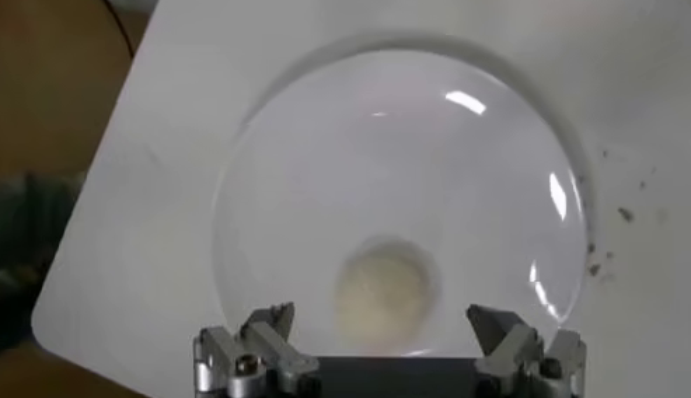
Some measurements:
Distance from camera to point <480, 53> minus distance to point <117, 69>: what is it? -75.7 centimeters
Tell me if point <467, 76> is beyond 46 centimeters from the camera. no
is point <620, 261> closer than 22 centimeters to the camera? no
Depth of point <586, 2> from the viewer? 37.9 centimeters
